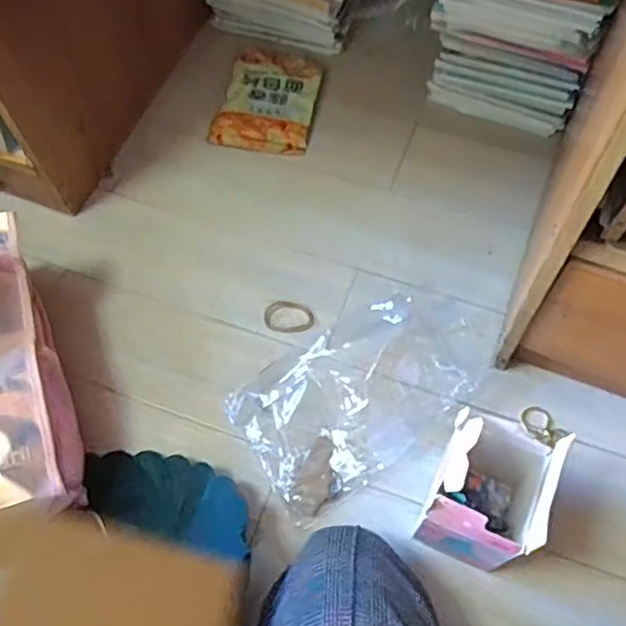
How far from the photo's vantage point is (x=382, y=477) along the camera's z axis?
763mm

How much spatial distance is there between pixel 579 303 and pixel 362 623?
0.346 meters

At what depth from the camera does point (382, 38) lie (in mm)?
1050

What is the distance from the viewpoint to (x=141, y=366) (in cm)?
82.7

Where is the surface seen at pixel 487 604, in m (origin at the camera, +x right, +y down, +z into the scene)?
(0.180, 0.300, 0.692)

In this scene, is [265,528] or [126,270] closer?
[265,528]

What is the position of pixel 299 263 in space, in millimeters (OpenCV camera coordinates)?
(-18, -66, 896)

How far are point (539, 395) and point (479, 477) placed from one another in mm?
129

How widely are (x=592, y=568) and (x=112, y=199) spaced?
2.486ft

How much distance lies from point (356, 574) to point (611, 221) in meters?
0.373

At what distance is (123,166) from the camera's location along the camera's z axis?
96.4 cm

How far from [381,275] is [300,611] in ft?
1.468

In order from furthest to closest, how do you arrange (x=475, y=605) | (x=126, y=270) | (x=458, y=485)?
(x=126, y=270), (x=475, y=605), (x=458, y=485)

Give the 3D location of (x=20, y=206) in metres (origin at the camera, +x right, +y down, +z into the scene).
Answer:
(-0.407, -0.148, 0.944)

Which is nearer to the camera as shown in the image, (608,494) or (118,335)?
(608,494)

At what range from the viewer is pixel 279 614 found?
58.5 centimetres

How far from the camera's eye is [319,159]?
3.160 ft

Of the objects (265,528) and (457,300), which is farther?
(457,300)

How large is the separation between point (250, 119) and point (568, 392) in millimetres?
578

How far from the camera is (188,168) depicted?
0.965 m

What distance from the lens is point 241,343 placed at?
0.845 metres

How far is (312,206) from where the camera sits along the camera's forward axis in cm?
92.7

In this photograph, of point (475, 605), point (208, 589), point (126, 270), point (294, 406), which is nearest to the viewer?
point (208, 589)
